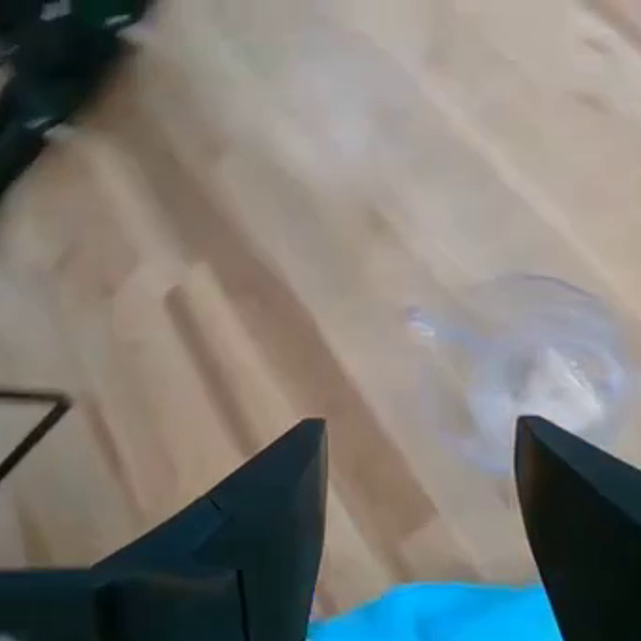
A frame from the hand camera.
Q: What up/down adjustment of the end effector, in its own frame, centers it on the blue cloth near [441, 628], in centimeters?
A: You'd move 15 cm down.
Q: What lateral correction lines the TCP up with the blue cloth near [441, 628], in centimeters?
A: My estimate is 2 cm right.
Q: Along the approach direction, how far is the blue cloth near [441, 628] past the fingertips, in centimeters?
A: Something like 10 cm.
